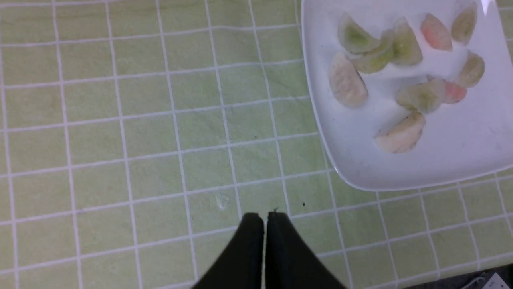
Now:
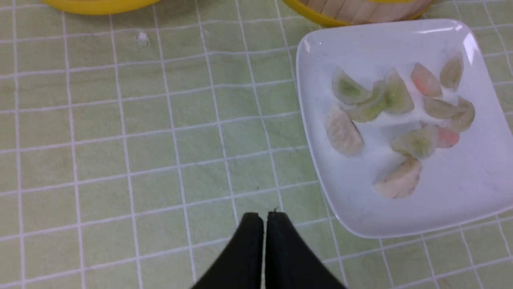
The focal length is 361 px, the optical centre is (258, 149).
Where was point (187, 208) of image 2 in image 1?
[182, 154]
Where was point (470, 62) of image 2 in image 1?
[484, 14]
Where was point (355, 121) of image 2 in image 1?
[360, 72]
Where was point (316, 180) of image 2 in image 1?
[316, 132]
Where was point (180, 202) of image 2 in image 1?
[175, 148]
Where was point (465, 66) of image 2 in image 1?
[478, 18]
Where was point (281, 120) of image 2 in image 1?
[283, 67]
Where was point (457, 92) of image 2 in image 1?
[467, 45]
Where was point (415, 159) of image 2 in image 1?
[419, 113]
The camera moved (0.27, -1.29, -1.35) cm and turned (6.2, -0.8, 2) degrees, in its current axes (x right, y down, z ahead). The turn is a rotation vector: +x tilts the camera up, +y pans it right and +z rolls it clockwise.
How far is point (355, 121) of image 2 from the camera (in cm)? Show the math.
Match in image 1: (360, 72)
Lens distortion: small
With the camera's turn undone = (360, 72) rotated by (-6.2, 0.8, -2) degrees = (362, 108)
Disparity in y = 108 - 121 = -13 px
Pixels from centre = 108 - 149 = -41 px
Depth = (focal length * move down - pixels from centre * move ahead) / disparity = (361 * (-1.29) - (-41) * (-1.35)) / (-13) = (-465.69 - 55.35) / (-13) = -521.04 / (-13) = 40.1 cm
